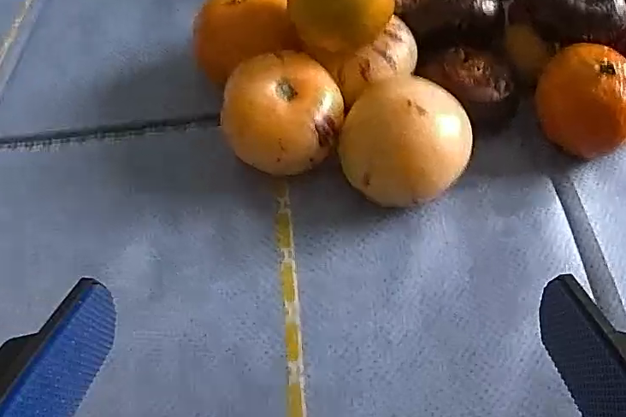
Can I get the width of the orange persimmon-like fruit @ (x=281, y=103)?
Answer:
About 1.7 inches.
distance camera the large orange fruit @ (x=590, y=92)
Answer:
About 6.9 inches.
